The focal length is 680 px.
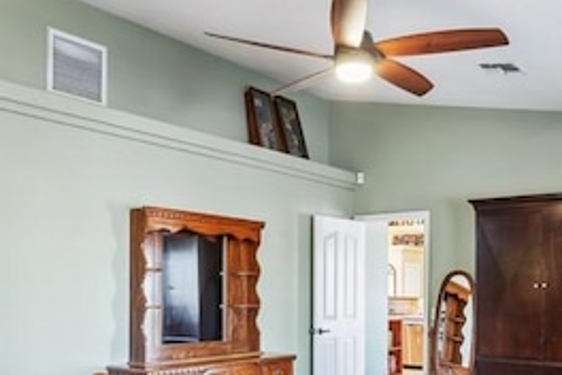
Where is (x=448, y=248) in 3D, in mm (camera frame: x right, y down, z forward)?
(1588, 585, 6321)

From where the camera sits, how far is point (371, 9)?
13.2 ft

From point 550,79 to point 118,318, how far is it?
11.2 feet

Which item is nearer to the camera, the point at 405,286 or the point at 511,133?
the point at 511,133

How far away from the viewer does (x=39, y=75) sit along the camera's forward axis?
15.2ft

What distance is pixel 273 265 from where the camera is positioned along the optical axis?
6091 mm

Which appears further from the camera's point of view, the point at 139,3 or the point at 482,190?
the point at 482,190

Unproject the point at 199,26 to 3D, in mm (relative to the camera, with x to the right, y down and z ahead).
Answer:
(-569, -1112, 5110)

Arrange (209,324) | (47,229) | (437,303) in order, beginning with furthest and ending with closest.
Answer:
(437,303) > (209,324) > (47,229)

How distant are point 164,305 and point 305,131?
103 inches

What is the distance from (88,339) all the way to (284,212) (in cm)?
229

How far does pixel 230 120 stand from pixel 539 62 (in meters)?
2.68

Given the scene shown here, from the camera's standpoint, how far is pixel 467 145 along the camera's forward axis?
6273mm

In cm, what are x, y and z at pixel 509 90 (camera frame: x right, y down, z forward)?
(174, -71, 521)

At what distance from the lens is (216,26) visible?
501cm

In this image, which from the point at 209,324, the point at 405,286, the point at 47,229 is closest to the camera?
the point at 47,229

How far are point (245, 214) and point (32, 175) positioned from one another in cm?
195

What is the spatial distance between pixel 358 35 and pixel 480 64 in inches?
65.4

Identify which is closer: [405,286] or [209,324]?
[209,324]

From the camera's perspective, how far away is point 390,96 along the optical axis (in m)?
6.33

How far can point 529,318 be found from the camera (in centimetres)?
520

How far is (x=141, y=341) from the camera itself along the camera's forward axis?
15.5 feet

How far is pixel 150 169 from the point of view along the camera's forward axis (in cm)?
515
